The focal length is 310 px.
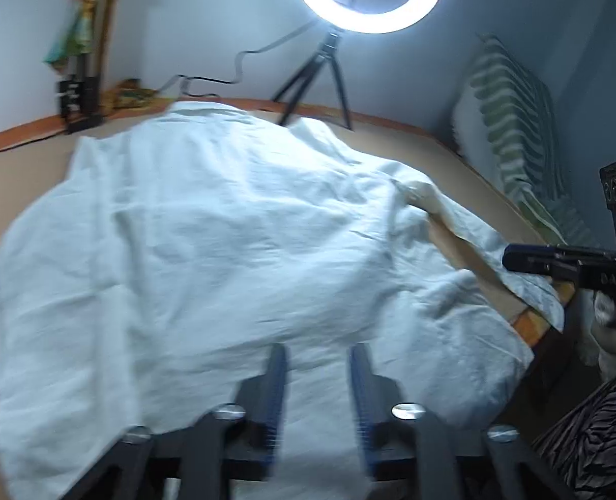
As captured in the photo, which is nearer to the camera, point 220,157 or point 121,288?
point 121,288

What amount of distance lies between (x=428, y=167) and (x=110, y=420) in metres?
0.640

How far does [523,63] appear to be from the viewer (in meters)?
0.802

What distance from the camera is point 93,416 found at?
0.134 m

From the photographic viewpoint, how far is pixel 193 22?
0.419 m

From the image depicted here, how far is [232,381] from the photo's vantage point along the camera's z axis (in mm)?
183

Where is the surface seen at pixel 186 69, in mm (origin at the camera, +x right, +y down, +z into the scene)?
(-229, -341, 485)

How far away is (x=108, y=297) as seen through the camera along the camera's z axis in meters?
0.195

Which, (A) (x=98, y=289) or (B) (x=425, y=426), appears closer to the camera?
(B) (x=425, y=426)

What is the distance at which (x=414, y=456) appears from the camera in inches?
2.34

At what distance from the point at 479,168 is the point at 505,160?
8.5 cm

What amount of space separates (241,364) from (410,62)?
809 millimetres

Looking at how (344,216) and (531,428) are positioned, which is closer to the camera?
(344,216)

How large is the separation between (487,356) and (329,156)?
34.0 centimetres

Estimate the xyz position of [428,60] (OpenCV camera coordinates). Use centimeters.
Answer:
(31.9, -52.3, 69.0)

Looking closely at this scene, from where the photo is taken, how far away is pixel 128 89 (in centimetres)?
43.5

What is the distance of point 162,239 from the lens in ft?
0.796

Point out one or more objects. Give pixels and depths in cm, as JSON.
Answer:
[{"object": "striped pillow", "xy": [518, 139], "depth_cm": 68.3}, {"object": "white shirt", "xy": [201, 260], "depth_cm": 24.3}]
